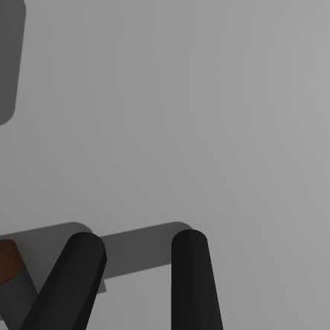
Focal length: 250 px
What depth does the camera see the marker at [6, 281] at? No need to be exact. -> 10 cm
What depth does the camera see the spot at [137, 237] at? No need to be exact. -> 10 cm
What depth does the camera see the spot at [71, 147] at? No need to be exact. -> 9 cm
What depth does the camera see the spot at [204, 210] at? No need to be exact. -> 10 cm
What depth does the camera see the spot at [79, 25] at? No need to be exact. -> 8 cm
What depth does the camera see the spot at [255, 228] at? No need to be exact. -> 10 cm
